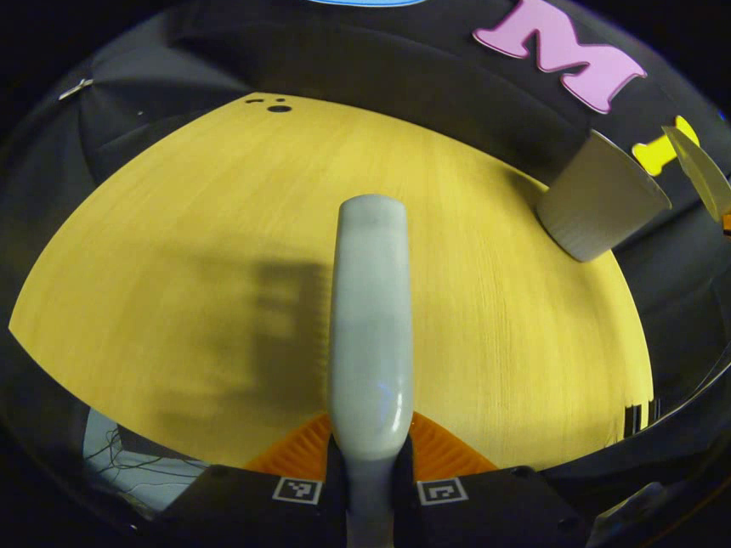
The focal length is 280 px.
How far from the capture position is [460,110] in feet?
1.372

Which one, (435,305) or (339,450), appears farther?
(435,305)

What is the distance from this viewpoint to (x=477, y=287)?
0.262 meters

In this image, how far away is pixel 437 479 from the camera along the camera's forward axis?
69 millimetres

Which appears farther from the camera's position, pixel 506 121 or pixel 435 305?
pixel 506 121

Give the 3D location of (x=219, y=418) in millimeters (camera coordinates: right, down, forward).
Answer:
(-101, 110, 142)

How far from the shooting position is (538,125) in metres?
0.379

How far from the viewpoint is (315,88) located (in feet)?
1.405

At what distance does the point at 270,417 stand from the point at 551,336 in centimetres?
30.3

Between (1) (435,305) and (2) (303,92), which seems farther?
(2) (303,92)

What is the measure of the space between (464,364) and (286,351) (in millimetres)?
147

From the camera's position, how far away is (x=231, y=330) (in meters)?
0.182

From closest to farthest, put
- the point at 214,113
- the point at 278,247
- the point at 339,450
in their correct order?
the point at 339,450
the point at 278,247
the point at 214,113

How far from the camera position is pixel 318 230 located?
0.255 meters

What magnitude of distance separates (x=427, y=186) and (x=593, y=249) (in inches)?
12.87

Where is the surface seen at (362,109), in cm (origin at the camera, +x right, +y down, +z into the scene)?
(-0.6, -38.8, 46.6)

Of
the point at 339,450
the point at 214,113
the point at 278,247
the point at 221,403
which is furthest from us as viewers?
the point at 214,113

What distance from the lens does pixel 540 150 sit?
1.418ft

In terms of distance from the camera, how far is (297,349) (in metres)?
0.187

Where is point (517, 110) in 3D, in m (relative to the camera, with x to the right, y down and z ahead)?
(0.285, -0.361, 0.367)

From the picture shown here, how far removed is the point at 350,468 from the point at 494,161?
61.6 cm

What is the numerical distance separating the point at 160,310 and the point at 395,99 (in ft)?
1.784

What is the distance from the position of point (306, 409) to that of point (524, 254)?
339 mm
